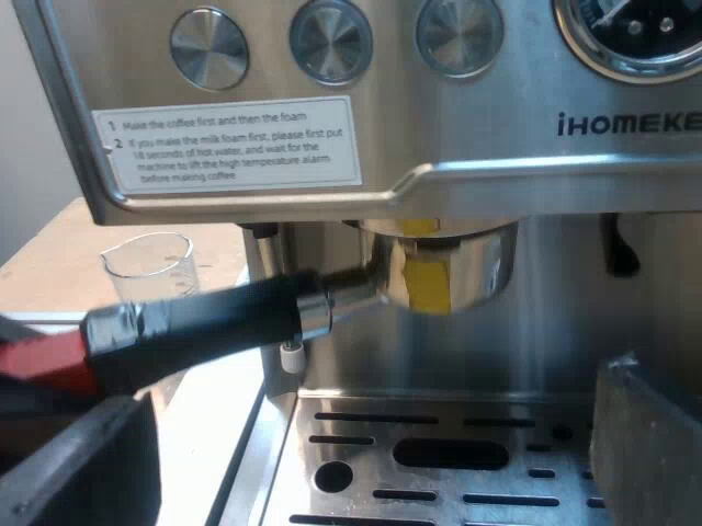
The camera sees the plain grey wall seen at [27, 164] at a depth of 110 centimetres.
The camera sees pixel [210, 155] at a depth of 18 centimetres.
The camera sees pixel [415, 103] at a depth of 17 centimetres.
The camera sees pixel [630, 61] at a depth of 16 centimetres.
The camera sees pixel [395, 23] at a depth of 16 centimetres.
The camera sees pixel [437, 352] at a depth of 35 centimetres.
